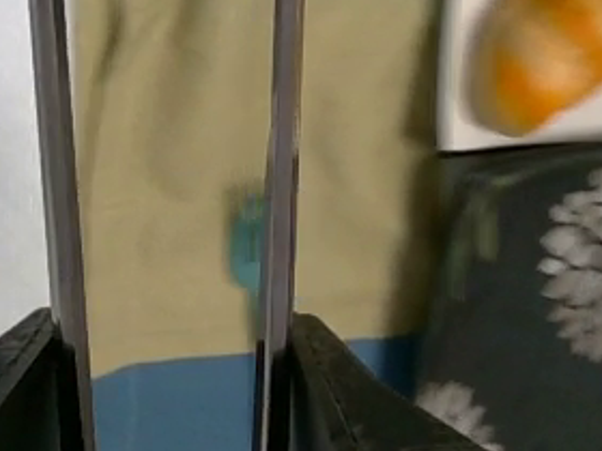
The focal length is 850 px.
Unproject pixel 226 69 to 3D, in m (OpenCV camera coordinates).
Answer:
(-0.027, -0.055, 0.297)

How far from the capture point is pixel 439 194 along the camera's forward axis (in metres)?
0.345

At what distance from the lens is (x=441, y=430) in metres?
0.095

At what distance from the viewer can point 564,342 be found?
0.414m

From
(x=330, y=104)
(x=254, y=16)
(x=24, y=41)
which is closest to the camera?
(x=24, y=41)

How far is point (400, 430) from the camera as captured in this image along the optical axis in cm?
9.3

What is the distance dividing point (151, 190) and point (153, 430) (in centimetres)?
10.8

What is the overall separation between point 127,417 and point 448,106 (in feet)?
0.578

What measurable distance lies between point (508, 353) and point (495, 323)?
0.069 ft

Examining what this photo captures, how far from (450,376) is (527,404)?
56mm

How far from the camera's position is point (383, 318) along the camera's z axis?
1.215ft

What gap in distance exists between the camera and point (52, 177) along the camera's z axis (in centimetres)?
29.1

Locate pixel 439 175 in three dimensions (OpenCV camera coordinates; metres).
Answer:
(0.054, -0.020, 0.343)

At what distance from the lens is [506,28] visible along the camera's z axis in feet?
1.013

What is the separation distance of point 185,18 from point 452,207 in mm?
129

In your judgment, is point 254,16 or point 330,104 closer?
point 254,16

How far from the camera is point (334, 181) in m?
0.334

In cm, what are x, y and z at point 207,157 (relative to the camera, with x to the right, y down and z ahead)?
(-3.5, -2.5, 30.9)

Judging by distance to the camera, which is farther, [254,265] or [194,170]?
[254,265]

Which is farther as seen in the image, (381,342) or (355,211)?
(381,342)

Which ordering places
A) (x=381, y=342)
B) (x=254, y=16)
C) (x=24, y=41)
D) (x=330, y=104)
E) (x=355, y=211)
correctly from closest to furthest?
(x=24, y=41) → (x=254, y=16) → (x=330, y=104) → (x=355, y=211) → (x=381, y=342)

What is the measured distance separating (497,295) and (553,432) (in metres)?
0.095

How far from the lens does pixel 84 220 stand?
301 millimetres
